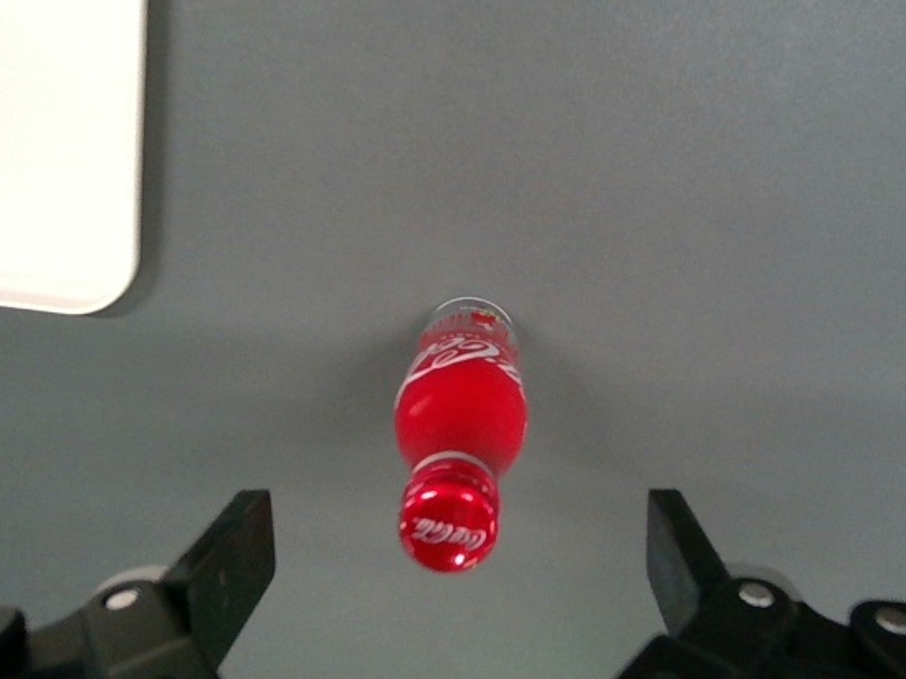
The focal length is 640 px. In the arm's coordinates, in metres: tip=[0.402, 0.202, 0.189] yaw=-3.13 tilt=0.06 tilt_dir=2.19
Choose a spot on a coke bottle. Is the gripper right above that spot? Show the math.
Coke bottle: at (458, 445)
Going straight down, the gripper lands at: (460, 401)
Error right in the image ≈ 0.000 m
Error up in the image ≈ -0.010 m
Image right, in the arm's axes = (cos(yaw), sin(yaw)) = (cos(-3.13), sin(-3.13)) = (-1.000, -0.012)
Image up, in the arm's axes = (-sin(yaw), cos(yaw)) = (0.012, -1.000)
Move = error right × image right + error up × image up = 0.000 × (-1.000, -0.012) + (-0.010) × (0.012, -1.000) = (0.000, 0.010) m
Target = tip + move = (0.402, 0.202) + (0.000, 0.010) = (0.402, 0.212) m
Length of the move = √(0.000² + 0.010²) = 0.010 m
Lined up (within 0.02 m)? 0.010 < 0.02, so yes
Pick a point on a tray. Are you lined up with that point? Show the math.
Tray: at (40, 101)
Going straight down, the gripper lands at: (460, 401)
Error right in the image ≈ -0.215 m
Error up in the image ≈ 0.119 m
Image right, in the arm's axes = (cos(yaw), sin(yaw)) = (cos(-3.13), sin(-3.13)) = (-1.000, -0.012)
Image up, in the arm's axes = (-sin(yaw), cos(yaw)) = (0.012, -1.000)
Move = error right × image right + error up × image up = -0.215 × (-1.000, -0.012) + 0.119 × (0.012, -1.000) = (0.216, -0.116) m
Target = tip + move = (0.402, 0.202) + (0.216, -0.116) = (0.618, 0.086) m
Length of the move = √(0.216² + (-0.116)²) = 0.245 m
Lined up (within 0.02 m)? 0.245 ≥ 0.02, so no
